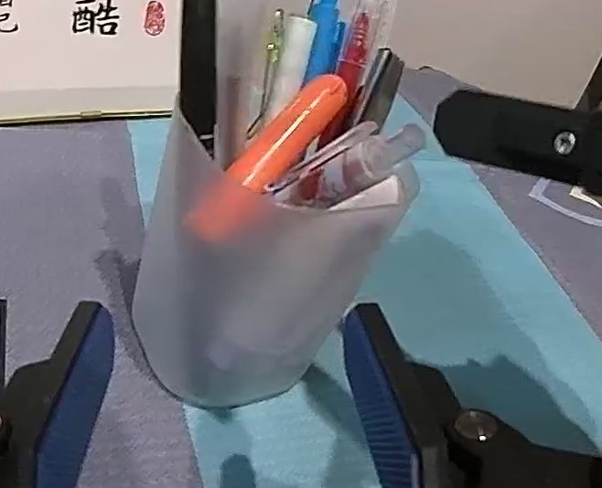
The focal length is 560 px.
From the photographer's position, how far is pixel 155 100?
1.022 feet

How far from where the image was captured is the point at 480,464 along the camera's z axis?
2.94 inches

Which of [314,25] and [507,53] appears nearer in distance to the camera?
[314,25]

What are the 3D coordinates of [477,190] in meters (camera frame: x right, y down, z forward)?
(0.127, -0.036, 0.390)

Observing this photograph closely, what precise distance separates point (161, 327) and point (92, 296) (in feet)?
0.14

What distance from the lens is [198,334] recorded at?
0.17m

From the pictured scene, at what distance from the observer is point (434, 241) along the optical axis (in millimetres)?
323

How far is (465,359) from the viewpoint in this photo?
0.26 metres

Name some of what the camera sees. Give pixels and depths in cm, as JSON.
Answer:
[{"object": "frosted pen cup", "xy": [252, 273], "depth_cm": 15.1}, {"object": "blue cloth", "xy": [463, 310], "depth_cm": 28.5}]

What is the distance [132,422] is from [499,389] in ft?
0.54

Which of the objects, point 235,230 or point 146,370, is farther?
point 146,370

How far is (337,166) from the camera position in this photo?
12.6 cm

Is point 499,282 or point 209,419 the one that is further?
point 499,282

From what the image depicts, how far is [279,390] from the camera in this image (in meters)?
0.20

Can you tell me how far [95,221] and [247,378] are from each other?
0.354 ft

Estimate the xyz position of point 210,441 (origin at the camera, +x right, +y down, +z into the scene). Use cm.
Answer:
(-2.9, 6.8, 18.2)

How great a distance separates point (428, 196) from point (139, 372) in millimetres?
231

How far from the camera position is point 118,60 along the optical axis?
0.29 metres
